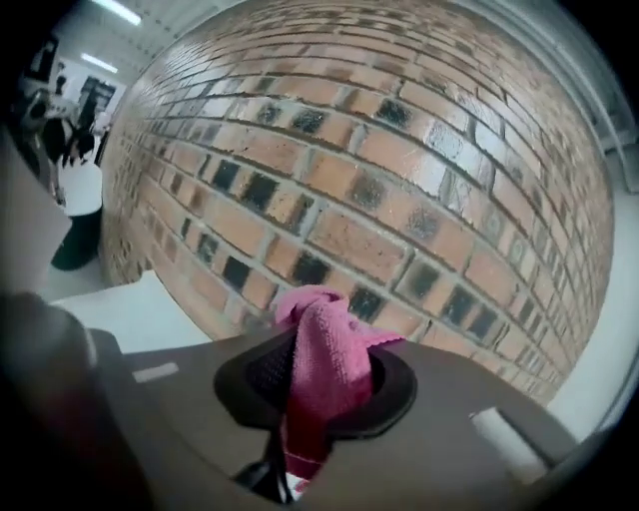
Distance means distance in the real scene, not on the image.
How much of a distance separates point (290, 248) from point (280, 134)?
0.533ft

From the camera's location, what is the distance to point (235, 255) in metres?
0.204

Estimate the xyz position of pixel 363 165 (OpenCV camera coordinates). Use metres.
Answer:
(0.052, -0.104, 0.162)

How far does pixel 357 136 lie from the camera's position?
15.9 centimetres

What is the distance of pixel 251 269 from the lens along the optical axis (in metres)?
0.201

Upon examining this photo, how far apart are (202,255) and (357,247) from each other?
0.249 meters

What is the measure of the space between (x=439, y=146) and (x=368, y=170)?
10.6 cm

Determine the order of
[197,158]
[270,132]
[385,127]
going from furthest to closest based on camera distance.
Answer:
[197,158], [270,132], [385,127]

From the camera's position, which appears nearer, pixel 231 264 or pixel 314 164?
pixel 314 164

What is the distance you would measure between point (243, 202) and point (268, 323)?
180mm

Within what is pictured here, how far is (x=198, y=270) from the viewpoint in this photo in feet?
0.733

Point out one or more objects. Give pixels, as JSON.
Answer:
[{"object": "cloth", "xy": [325, 349]}]

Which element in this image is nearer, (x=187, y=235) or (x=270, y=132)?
(x=270, y=132)

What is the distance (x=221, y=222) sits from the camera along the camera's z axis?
0.206m

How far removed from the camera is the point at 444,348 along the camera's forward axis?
0.516ft

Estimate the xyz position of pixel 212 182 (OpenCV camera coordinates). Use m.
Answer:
(-0.179, -0.116, 0.205)

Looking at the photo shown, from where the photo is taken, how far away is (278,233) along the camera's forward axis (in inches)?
7.43

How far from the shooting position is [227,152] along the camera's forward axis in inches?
7.72
